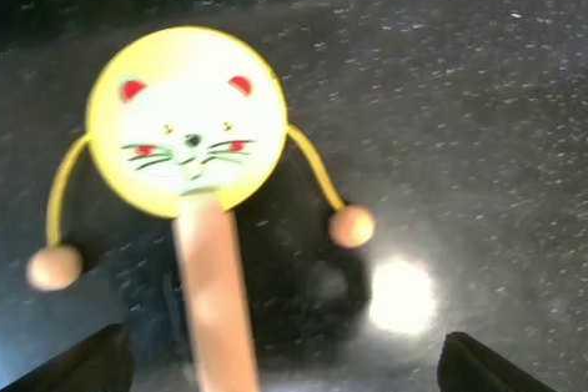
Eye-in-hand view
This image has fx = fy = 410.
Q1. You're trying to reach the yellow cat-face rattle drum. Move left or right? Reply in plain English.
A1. It's left for the yellow cat-face rattle drum.

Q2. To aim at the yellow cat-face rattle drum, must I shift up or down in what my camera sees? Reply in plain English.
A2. Should be up.

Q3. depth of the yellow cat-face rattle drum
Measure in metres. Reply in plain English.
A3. Roughly 0.099 meters.

